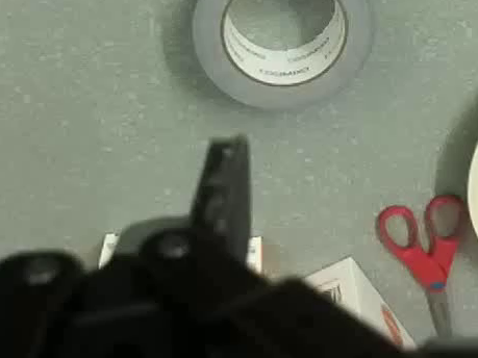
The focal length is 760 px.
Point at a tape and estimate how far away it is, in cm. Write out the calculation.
Location: (276, 78)
Edges: (193, 15), (371, 15)
Span in the image = 371 - 193 = 178 px
True span: about 11.3 cm
Depth = focal length * true span / span in the image = 760 * 11.3 / 178 = 48.2 cm
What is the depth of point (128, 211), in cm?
62.3
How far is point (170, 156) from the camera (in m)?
0.599
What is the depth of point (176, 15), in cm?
54.0
